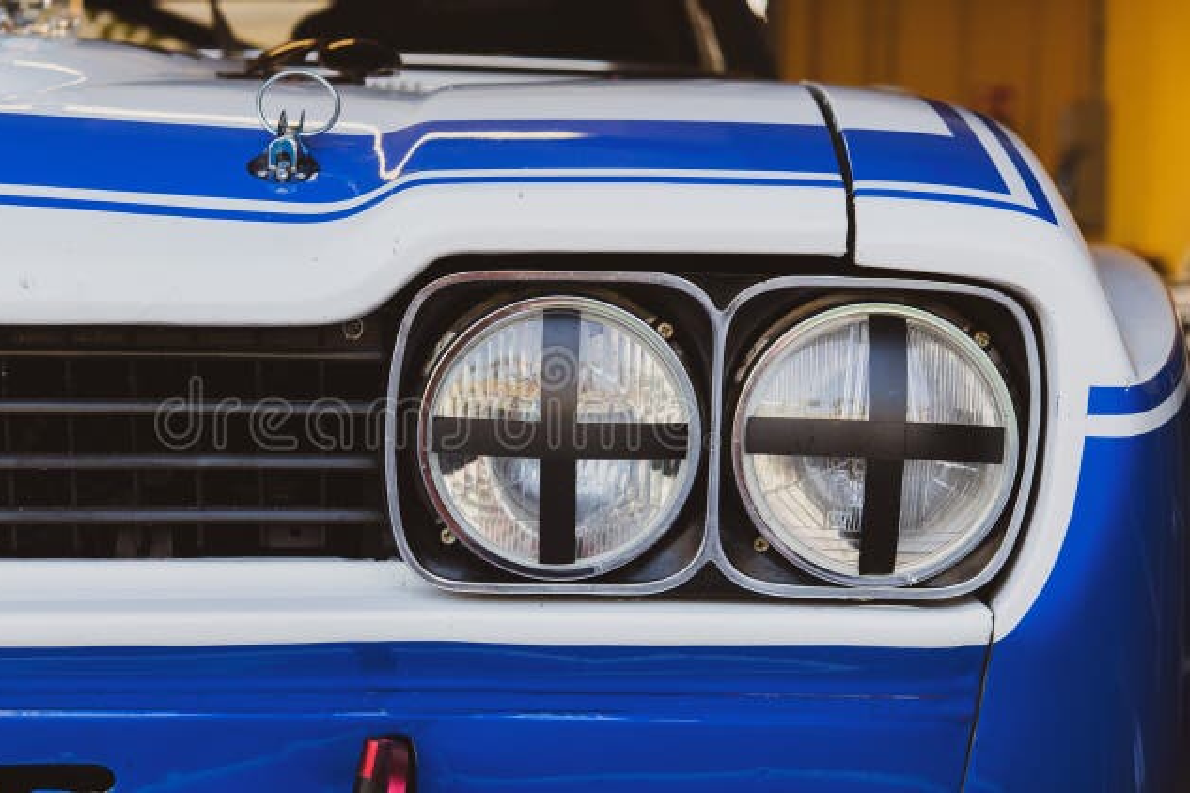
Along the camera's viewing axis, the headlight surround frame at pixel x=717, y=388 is 1.22 metres out.
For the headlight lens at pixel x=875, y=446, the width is 0.15 metres.
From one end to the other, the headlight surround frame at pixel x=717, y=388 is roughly 0.34 metres.
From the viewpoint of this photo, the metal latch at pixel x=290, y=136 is 1.27 metres away.
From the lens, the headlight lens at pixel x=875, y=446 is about 1.21 metres away.
